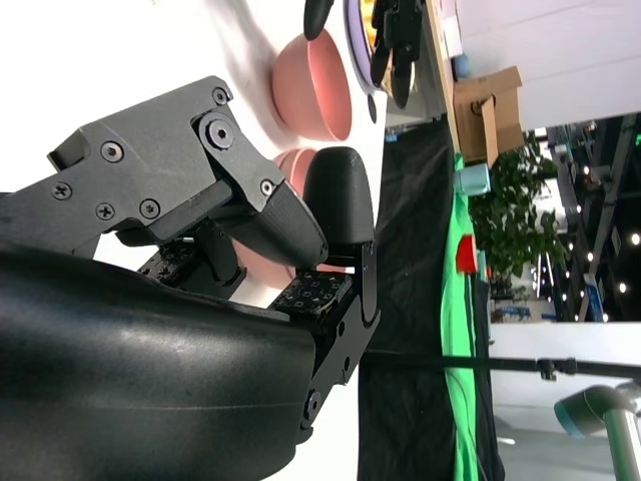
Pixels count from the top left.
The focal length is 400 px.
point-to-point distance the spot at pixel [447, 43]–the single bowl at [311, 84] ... 1.511m
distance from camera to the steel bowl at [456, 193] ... not in frame
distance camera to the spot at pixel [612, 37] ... 1.722m
